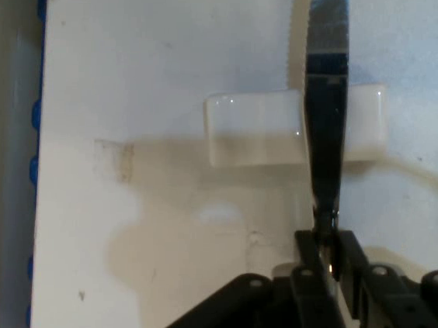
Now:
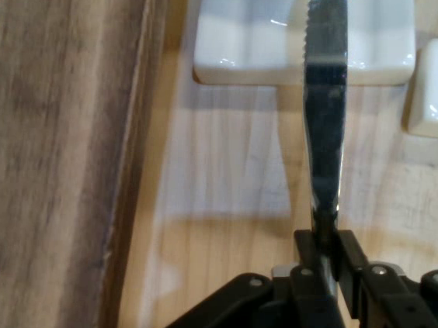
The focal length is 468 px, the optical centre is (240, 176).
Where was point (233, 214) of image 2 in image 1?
out of view
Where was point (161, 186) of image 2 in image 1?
out of view
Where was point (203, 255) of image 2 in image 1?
out of view
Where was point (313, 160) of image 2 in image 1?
moved
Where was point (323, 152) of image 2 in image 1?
moved
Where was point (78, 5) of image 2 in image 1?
out of view
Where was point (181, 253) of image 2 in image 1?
out of view
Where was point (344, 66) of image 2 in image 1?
moved
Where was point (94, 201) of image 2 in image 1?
out of view
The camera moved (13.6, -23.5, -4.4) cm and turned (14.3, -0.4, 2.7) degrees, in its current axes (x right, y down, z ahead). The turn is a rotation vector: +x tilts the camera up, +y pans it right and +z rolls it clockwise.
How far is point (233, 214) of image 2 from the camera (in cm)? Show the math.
Match in image 1: out of view, so can't triangulate
Depth by eye: about 24.1 cm
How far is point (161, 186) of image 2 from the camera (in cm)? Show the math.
Match in image 1: out of view, so can't triangulate
Depth by eye: about 24.8 cm
